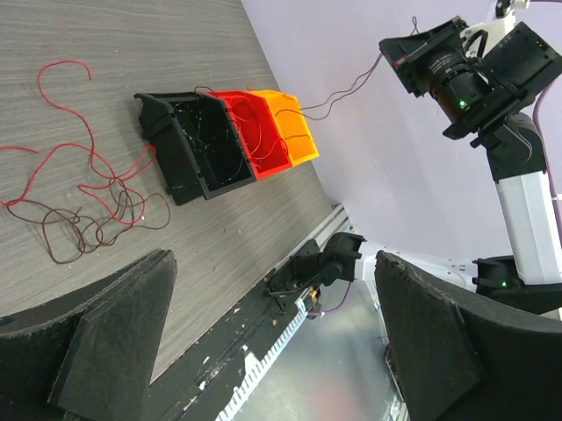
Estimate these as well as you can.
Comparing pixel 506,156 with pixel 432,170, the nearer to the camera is pixel 506,156.
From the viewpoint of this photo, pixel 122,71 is 51.3 centimetres away.
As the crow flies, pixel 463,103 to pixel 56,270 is 51.1 centimetres.
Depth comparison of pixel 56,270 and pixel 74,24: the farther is pixel 74,24.
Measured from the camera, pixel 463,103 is 41.5 centimetres away.
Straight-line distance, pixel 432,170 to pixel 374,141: 15.3 centimetres.
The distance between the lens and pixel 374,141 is 85.1 centimetres.
